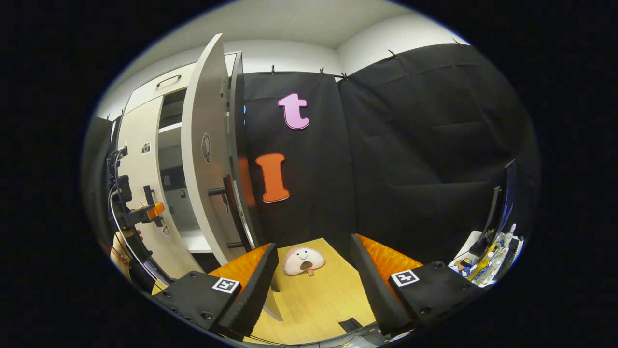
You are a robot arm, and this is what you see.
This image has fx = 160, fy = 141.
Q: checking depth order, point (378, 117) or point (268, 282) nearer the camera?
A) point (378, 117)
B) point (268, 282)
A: B) point (268, 282)
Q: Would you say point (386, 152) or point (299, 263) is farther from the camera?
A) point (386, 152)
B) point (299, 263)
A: A) point (386, 152)
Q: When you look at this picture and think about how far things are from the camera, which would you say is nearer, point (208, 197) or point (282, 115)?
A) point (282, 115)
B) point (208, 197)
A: B) point (208, 197)
